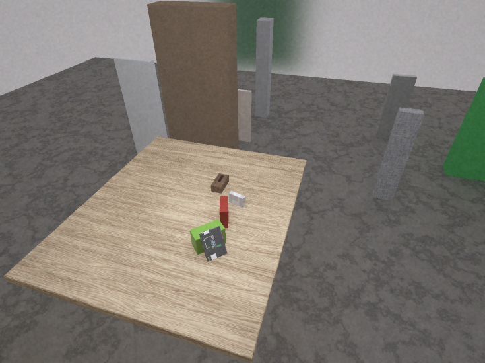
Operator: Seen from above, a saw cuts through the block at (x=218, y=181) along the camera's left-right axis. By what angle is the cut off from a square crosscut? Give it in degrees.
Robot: 20
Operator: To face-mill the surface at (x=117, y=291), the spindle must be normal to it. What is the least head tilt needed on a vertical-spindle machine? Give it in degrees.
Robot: 0
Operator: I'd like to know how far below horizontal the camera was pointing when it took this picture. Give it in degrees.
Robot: 37
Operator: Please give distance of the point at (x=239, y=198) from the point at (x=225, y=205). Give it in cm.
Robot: 9.9
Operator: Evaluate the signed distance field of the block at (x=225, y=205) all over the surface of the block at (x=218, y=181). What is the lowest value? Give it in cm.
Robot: 11.0
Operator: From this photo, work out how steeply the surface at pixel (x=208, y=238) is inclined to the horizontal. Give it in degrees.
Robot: 61
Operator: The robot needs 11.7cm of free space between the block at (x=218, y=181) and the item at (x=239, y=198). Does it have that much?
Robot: no
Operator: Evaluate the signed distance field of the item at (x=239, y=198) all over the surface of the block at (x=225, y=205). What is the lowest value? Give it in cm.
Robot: 4.6
